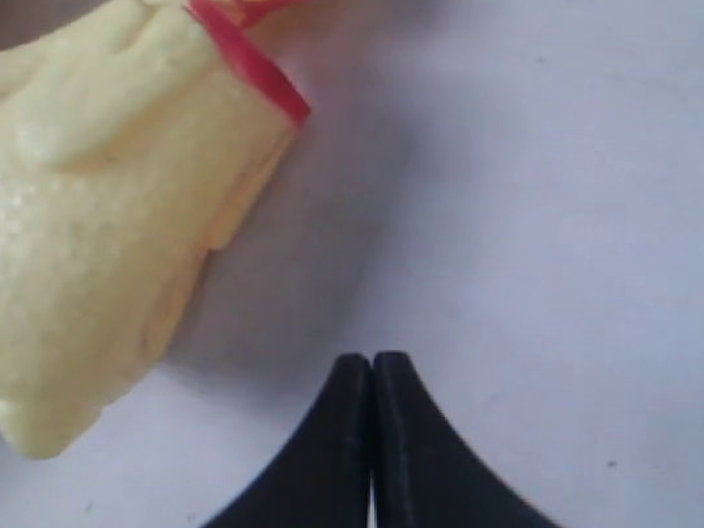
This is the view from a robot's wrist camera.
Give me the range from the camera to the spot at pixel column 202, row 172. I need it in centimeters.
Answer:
roughly 16.8 centimeters
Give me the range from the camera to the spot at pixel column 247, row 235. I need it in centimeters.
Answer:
roughly 23.1 centimeters
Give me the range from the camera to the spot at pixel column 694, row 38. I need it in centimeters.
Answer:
roughly 19.5 centimeters
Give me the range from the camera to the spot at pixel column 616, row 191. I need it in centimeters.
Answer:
roughly 19.9 centimeters
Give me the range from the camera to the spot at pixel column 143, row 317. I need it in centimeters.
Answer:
roughly 17.2 centimeters
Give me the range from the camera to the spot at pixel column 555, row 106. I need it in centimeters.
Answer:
roughly 20.5 centimeters
